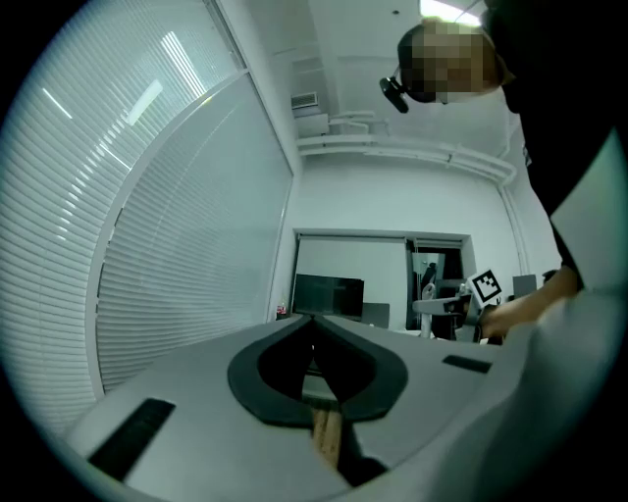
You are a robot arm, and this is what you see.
What's the depth to the point at 425,265?
[a] 1.5 metres
[b] 0.8 metres
Answer: a
Is the point at 282,114 more than 2 metres from where the picture was taken?
[a] No
[b] Yes
Answer: a
What's the 3D distance the point at 304,226 to the point at 364,179?
[a] 1.0 metres
[b] 0.2 metres
[c] 0.5 metres
[d] 0.1 metres
Answer: a
Which is closer: the point at 358,138, the point at 364,179?
[a] the point at 364,179
[b] the point at 358,138
Answer: b
